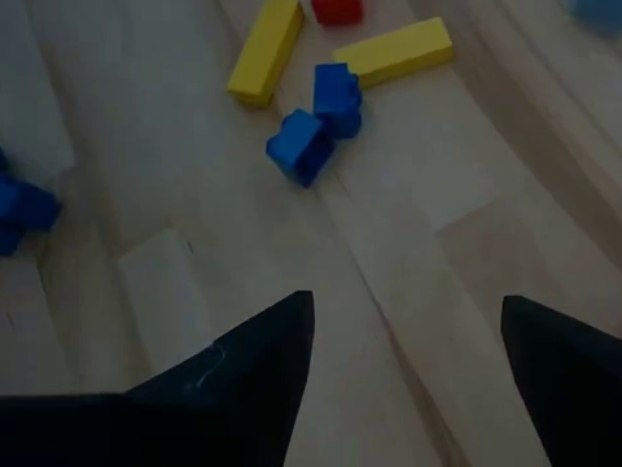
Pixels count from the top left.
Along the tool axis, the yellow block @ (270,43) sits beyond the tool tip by 202 mm.
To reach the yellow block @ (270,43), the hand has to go left.
